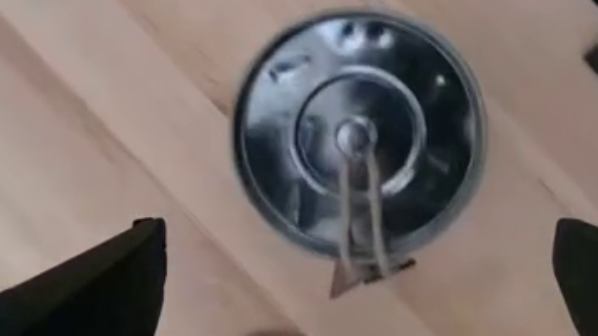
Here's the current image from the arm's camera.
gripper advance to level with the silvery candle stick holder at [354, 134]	6.0 centimeters
